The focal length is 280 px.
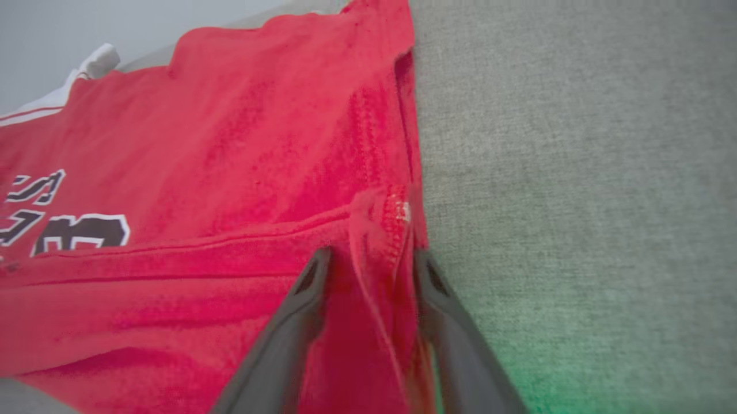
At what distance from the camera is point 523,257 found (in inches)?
3.65

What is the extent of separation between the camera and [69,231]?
14.7cm

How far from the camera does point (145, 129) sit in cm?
17.0

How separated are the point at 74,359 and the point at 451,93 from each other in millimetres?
203

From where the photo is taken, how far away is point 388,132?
12.0 cm

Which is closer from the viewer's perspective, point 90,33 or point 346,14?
point 346,14

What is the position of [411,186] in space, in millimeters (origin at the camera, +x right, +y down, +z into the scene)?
(17, -8, 109)

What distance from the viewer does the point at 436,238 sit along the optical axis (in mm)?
102

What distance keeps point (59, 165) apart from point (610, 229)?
30.1 centimetres

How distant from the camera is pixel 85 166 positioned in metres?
0.170

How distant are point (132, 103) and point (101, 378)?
17.0cm

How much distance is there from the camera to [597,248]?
88 millimetres

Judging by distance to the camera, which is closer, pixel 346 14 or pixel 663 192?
pixel 663 192

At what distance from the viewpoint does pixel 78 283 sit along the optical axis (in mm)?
130

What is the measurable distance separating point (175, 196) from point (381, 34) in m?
0.134

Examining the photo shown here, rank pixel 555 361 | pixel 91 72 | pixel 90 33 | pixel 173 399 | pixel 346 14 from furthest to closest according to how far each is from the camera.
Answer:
pixel 90 33, pixel 91 72, pixel 346 14, pixel 173 399, pixel 555 361

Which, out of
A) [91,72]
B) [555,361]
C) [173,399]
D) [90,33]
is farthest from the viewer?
[90,33]

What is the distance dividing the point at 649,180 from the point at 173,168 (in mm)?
200

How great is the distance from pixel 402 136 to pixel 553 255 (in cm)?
7.0

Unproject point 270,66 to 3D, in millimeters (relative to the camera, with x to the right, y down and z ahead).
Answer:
(-53, -77, 154)

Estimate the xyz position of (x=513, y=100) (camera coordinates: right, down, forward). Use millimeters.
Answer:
(62, -45, 119)

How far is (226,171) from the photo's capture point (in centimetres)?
13.3
